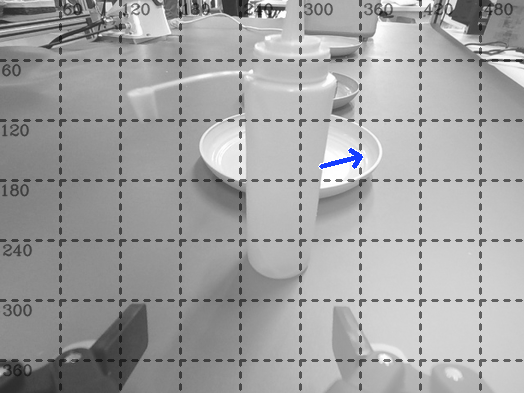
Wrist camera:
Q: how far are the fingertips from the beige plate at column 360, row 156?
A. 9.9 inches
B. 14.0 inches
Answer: A. 9.9 inches
